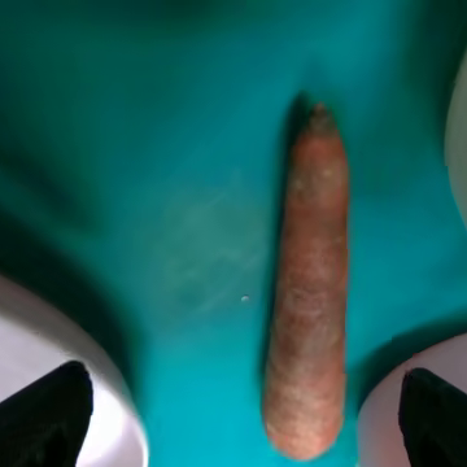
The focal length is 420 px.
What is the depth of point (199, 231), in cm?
11.7
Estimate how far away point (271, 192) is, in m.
0.112
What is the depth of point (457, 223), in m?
0.124
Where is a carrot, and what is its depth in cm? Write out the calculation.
Location: (305, 361)
Opposite edges: (278, 280), (345, 284)
Size in the image = √((345 - 278)² + (284 - 280)²) = 67 px
Physical size ≈ 1.8 cm
Distance from the camera = focal length · physical size / size in the image = 420 · 1.8 / 67 = 11.3 cm
